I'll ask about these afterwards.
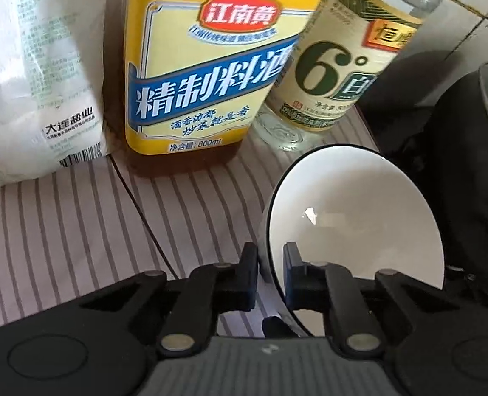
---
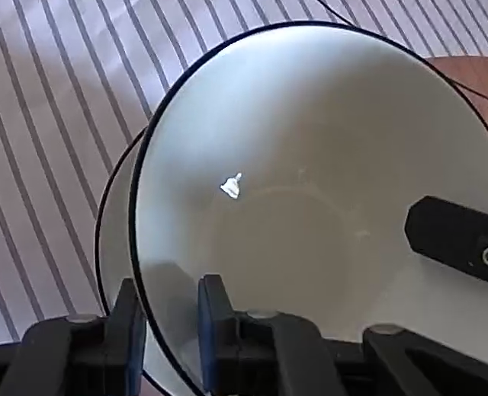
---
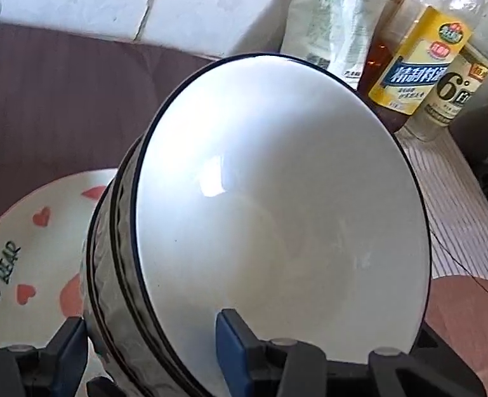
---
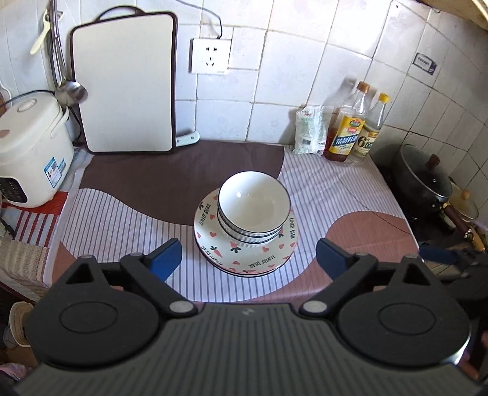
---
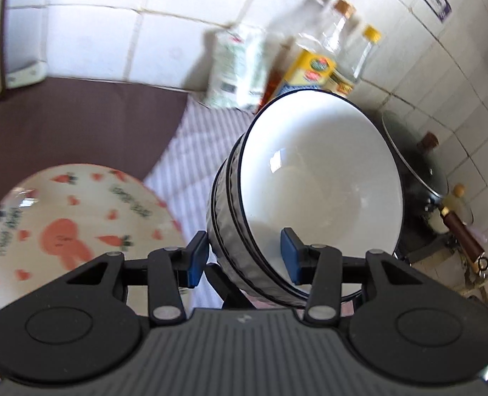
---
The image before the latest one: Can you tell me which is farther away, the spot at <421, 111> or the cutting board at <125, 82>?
the spot at <421, 111>
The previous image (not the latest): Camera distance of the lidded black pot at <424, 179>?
0.545 m
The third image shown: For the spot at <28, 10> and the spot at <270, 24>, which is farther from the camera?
the spot at <270, 24>
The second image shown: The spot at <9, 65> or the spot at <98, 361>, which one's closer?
the spot at <98, 361>
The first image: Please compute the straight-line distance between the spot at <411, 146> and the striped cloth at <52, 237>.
0.337 m
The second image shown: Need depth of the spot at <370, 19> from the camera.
0.302 m
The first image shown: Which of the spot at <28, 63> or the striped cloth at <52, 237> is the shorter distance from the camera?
the spot at <28, 63>
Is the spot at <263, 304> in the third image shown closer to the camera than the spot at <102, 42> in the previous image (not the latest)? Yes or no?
yes
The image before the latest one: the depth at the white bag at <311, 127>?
0.621 m
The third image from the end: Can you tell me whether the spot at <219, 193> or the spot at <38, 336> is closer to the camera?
the spot at <219, 193>
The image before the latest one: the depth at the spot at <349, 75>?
0.533 m
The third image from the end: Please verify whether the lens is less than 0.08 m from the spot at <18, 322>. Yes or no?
no
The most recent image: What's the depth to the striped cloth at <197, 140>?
0.383 m
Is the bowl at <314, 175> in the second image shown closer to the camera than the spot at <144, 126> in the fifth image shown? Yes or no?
yes
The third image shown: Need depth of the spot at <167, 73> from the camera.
0.428 m
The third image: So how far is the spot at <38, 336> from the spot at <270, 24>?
0.391 m
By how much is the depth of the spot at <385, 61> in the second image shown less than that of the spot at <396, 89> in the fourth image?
0.394 m
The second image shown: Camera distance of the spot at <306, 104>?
0.174 m
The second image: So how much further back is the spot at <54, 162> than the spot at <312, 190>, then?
0.041 m
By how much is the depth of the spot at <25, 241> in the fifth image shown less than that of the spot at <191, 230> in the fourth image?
0.273 m
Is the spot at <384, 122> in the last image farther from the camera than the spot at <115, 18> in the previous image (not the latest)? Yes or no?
yes
